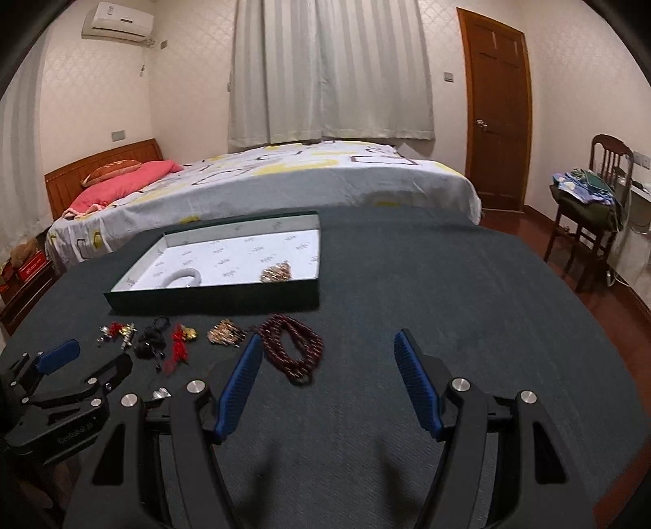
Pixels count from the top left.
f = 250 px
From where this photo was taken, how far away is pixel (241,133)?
174.3 cm

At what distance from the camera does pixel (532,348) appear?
18.2 cm

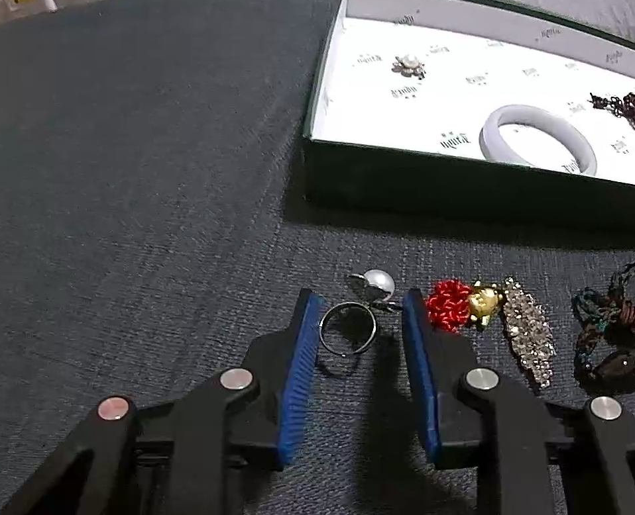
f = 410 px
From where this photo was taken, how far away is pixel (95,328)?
13.5 cm

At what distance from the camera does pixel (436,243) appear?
16.1 cm

